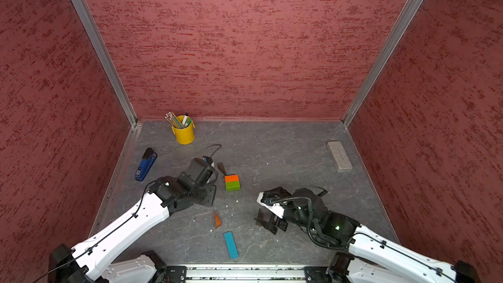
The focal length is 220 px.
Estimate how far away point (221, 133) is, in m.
1.172
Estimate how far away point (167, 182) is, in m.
0.530
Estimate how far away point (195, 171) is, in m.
0.571
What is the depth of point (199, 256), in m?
0.804
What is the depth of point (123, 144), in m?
1.186
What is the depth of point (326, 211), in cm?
58.8
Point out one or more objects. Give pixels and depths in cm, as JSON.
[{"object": "orange brown triangle block", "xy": [218, 222], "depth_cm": 85.1}, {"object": "yellow pencil cup", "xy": [185, 135], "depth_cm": 109.9}, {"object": "teal long block", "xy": [229, 237], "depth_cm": 83.4}]
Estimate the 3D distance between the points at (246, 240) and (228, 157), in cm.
39.1
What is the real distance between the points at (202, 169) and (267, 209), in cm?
23.4
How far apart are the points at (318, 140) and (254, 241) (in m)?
0.613
